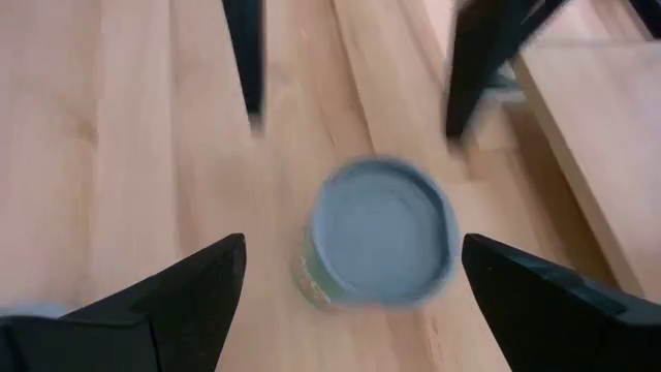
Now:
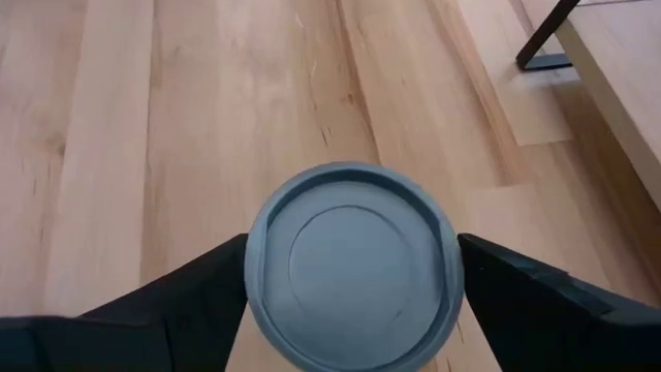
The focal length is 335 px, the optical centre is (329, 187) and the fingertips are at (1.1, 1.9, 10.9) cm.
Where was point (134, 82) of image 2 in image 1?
[156, 81]
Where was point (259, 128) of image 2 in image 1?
[275, 129]
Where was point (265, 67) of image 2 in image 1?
[277, 76]
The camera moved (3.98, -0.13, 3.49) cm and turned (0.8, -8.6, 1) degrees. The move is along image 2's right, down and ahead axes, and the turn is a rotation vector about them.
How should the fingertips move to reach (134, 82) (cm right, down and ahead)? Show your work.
Match in image 1: (156, 81)
Lens distortion: small
Corrected for the turn = (156, 81) rotated by (-0.8, 8.6, -1) degrees = (214, 95)
Shift in x = 214 - 134 = 80 px
Pixels from centre = 214 - 329 = -115 px
Depth = (focal length * move right - pixels from centre * move ahead) / shift = (335 * 3.98 - (-115) * 3.49) / 80 = (1333.3 - (-401.35)) / 80 = 1734.65 / 80 = 21.7 cm
Right of the camera ~ -12.8 cm
Down from the camera ~ -6.9 cm
Offset = (right, down, depth) - fingertips = (-12.8, -6.9, 21.7) - (1.1, 1.9, 10.9) = (-13.9, -8.8, 10.8) cm
Between the fingers? no
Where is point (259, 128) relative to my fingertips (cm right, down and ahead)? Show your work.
Match in image 1: (275, 129)
Lens distortion: small
Corrected for the turn = (275, 129) rotated by (-0.8, 8.6, -1) degrees = (325, 135)
Shift in x = 325 - 259 = 66 px
Pixels from centre = 325 - 329 = -4 px
Depth = (focal length * move right - pixels from centre * move ahead) / shift = (335 * 3.98 - (-4) * 3.49) / 66 = (1333.3 - (-13.96)) / 66 = 1347.26 / 66 = 20.4 cm
Right of the camera = (x - centre x) * depth / focal length = (259 - 329) * 20.4 / 335 = -4.3 cm
Down from the camera = (y - centre y) * depth / focal length = (128 - 187) * 20.4 / 335 = -3.6 cm
Offset = (right, down, depth) - fingertips = (-4.3, -3.6, 20.4) - (1.1, 1.9, 10.9) = (-5.4, -5.5, 9.5) cm
Between the fingers? no
